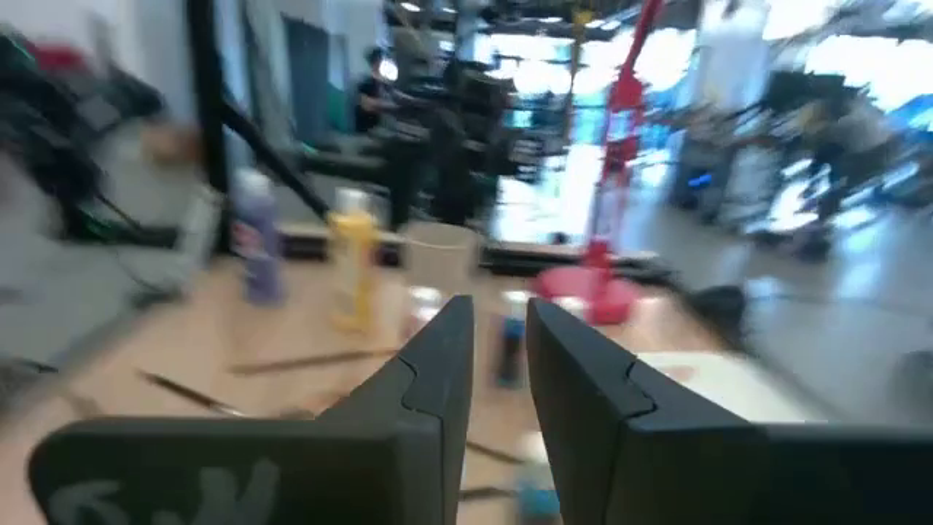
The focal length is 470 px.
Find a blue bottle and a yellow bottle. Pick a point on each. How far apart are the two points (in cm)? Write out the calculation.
Blue bottle: pixel (254, 201), depth ≈ 56.1 cm
Yellow bottle: pixel (354, 232), depth ≈ 52.0 cm
Difference in the image plane ≈ 13.5 cm
Depth difference = 56.1 - 52.0 = 4.1 cm
Straight-line distance = √(difference in the image plane² + depth difference²) = √(13.5² + 4.1²) = 14.1 cm
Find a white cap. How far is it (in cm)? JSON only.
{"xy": [352, 197], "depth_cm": 52.0}
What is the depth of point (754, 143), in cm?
448.1
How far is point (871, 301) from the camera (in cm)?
307.1
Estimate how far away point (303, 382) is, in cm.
46.6
